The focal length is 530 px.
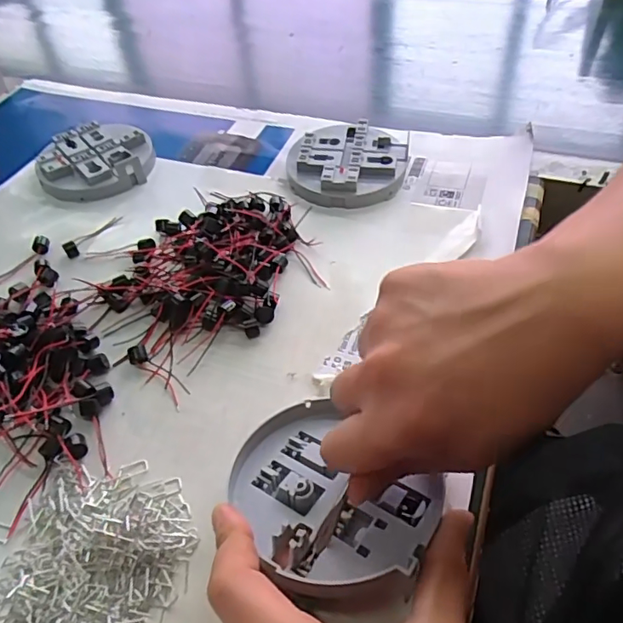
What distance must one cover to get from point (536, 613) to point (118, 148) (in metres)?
0.490

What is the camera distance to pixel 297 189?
450mm

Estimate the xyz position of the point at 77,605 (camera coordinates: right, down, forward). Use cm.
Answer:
(-11.1, 14.0, 25.2)

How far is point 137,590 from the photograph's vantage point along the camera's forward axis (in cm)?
25.7

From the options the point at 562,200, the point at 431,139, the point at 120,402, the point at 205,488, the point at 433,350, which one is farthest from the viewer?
the point at 431,139

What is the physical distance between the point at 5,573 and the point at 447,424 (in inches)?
9.19

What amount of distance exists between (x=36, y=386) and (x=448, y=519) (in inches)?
9.80

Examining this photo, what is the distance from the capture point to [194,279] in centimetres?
37.3

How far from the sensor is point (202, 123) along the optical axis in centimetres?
55.8

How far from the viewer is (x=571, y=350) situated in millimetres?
207

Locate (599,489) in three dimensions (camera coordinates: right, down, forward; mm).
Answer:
(205, 127, 377)

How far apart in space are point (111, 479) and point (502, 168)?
15.95 inches

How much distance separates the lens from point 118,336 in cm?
36.4

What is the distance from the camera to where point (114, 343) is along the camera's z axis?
1.177 ft

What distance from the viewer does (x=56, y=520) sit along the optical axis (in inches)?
11.07

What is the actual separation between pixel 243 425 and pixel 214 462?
28 millimetres

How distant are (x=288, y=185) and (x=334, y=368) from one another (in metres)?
0.190

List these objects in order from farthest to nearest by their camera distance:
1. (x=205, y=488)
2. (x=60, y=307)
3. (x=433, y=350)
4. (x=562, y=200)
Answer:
1. (x=562, y=200)
2. (x=60, y=307)
3. (x=205, y=488)
4. (x=433, y=350)

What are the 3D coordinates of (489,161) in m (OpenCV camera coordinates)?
(0.162, -0.136, 0.482)

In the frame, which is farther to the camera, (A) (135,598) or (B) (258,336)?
(B) (258,336)

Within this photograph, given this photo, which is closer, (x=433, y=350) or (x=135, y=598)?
(x=433, y=350)

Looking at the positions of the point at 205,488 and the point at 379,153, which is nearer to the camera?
the point at 205,488

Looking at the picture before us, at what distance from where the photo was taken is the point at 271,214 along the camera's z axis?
0.427m
